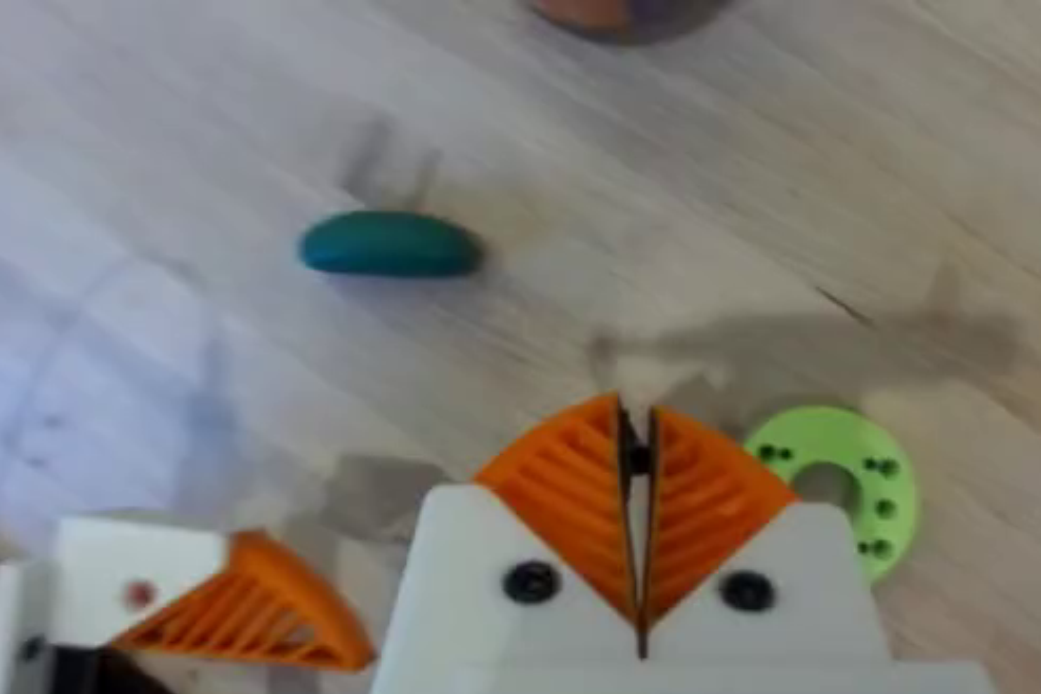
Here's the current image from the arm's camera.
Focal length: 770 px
The width of the teal-green vegetable is 1.2 in.
The teal-green vegetable sits 14.6 in from the camera.
The maximum extent of the teal-green vegetable is roughly 3.4 in.
